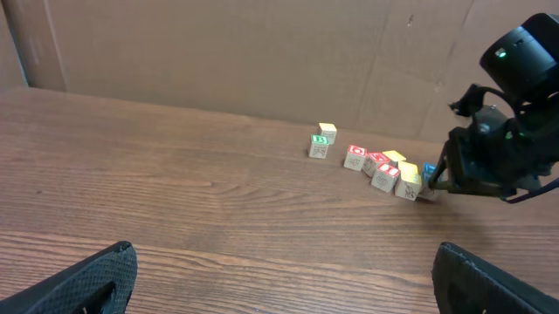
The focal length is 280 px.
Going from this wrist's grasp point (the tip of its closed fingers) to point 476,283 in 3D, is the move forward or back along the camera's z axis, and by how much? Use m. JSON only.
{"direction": "back", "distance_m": 0.026}

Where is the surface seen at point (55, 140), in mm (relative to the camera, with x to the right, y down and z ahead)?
(-348, -27, 435)

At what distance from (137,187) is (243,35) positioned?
1.133ft

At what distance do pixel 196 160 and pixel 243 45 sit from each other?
0.846 feet

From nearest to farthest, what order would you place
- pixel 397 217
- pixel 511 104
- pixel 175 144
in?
pixel 511 104, pixel 397 217, pixel 175 144

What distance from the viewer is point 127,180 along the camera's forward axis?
14.80 inches

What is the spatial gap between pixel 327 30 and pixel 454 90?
290 mm

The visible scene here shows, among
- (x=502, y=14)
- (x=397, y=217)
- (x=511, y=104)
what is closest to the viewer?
(x=511, y=104)

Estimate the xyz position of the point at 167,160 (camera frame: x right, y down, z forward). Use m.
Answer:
(-0.172, 0.003, 0.431)

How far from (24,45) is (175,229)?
22.57 inches

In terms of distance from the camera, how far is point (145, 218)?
12.74 inches

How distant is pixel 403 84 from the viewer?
22.63 inches

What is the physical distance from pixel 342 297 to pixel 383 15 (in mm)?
480

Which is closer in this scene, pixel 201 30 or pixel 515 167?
pixel 515 167

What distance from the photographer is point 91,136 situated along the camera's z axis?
1.505 ft

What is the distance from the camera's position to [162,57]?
0.57 meters

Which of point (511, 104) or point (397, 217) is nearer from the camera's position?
point (511, 104)

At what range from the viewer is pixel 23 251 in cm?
26.6

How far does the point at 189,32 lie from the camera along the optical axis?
0.55m

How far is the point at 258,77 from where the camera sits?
1.915 feet

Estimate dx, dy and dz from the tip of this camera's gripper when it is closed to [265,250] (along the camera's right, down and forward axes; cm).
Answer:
(-1.5, 6.7, 21.2)

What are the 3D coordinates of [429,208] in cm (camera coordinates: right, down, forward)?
(21.9, 7.4, 41.5)

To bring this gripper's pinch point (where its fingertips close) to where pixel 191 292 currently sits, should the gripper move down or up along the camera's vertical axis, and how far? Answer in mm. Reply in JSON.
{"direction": "down", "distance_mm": 88}

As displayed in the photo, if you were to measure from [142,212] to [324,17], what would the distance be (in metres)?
0.45

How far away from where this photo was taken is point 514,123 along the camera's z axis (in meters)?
0.30

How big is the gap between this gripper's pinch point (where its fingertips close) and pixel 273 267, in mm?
210

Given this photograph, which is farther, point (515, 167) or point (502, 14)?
point (502, 14)
